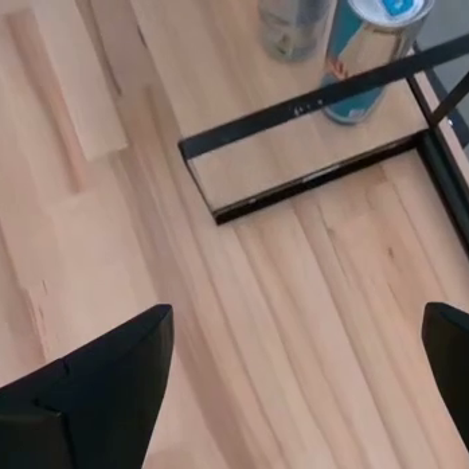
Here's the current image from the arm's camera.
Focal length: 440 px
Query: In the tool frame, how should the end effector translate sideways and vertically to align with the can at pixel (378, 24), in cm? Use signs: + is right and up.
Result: 5.3, 8.5
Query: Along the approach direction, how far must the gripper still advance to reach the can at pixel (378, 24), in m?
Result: 0.167
